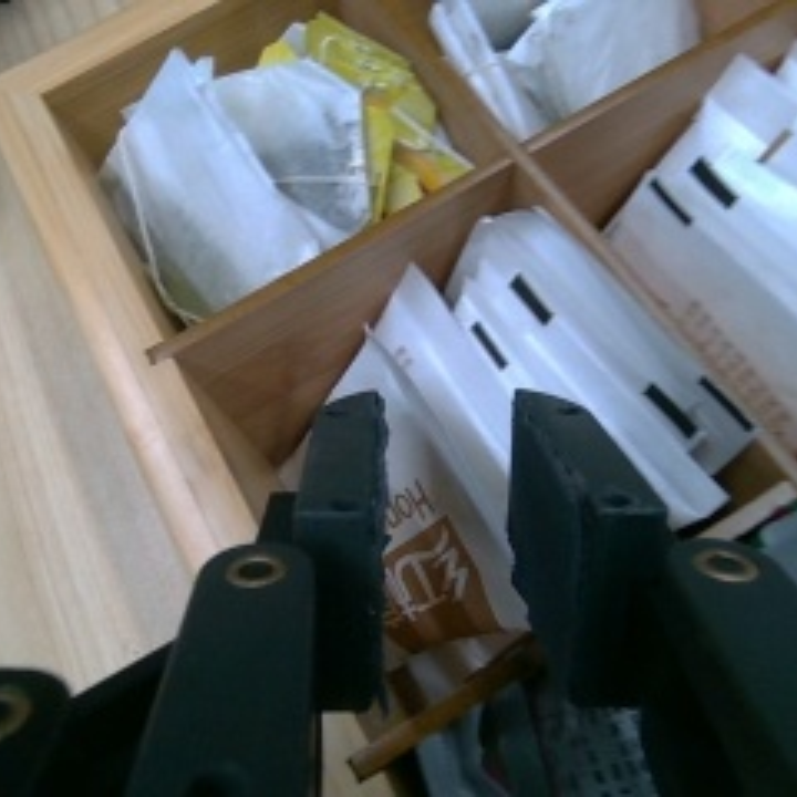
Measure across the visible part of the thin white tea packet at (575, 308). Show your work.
Physical span ≈ 5.4 cm
Edges: (472, 239), (748, 424)
Apparent span = √((748 − 472)² + (424 − 239)²) = 332 px
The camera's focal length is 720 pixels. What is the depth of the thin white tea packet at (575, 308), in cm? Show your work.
Distance = focal length × physical span / apparent span = 720 × 5.4 / 332 = 11.7 cm
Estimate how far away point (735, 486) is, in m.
0.104
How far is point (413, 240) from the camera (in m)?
0.125
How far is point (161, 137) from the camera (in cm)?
13.8
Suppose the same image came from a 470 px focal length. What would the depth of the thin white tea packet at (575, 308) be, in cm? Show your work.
Distance = focal length × physical span / apparent span = 470 × 5.4 / 332 = 7.6 cm
